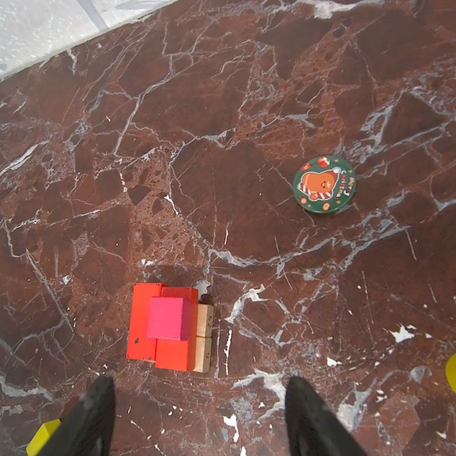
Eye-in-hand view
1. Ranked by vertical place in the image, with rank 1 nearest the top edge, which of the round green badge or the pink-magenta cube at <169, 309> has the higher-numbered rank?
The pink-magenta cube
2. If the gripper drifted off the pink-magenta cube at <169, 309> and ended up over the round green badge, which way did it drift, left or right?
Right
3. To push the pink-magenta cube at <169, 309> toward the round green badge, which side of the pink-magenta cube at <169, 309> does my hand go on, right or left, from the camera's view?
Left
4. If the image is covered over from the top downward, is the pink-magenta cube at <169, 309> hidden before the round green badge?
No
